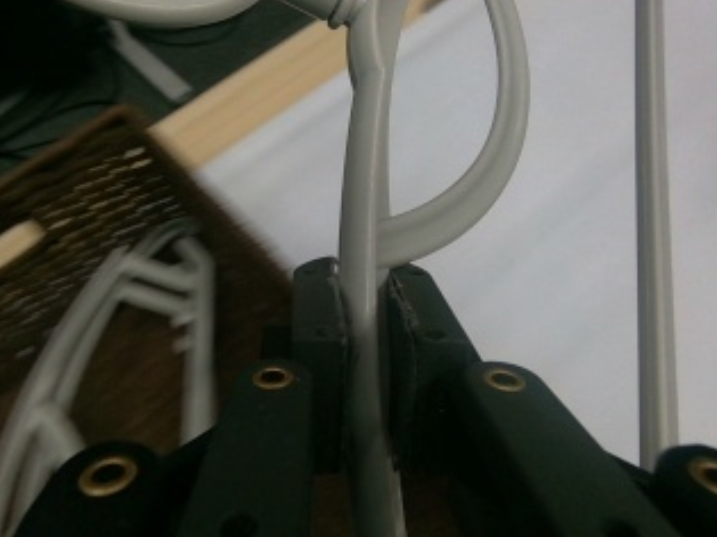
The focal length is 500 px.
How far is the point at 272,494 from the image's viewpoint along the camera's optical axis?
0.166ft

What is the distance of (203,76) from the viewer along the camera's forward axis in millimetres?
1486

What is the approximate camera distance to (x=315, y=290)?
95 millimetres

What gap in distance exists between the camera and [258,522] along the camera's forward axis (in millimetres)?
47

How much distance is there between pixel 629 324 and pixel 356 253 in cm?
29.3

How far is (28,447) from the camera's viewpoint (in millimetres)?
283

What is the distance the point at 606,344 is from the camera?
32.6 centimetres

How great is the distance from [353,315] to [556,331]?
27.0cm

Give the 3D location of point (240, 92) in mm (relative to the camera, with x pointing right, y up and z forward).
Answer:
(-116, 172, 472)

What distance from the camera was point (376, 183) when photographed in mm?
107

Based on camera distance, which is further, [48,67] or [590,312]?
[48,67]

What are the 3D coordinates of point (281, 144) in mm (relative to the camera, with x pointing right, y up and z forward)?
(-66, 106, 416)

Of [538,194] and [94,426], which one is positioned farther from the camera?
[538,194]

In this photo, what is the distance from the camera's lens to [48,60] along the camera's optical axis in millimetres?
1416

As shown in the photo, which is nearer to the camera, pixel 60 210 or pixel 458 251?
pixel 60 210

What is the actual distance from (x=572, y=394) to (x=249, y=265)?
0.210 m

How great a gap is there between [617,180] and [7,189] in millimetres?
410
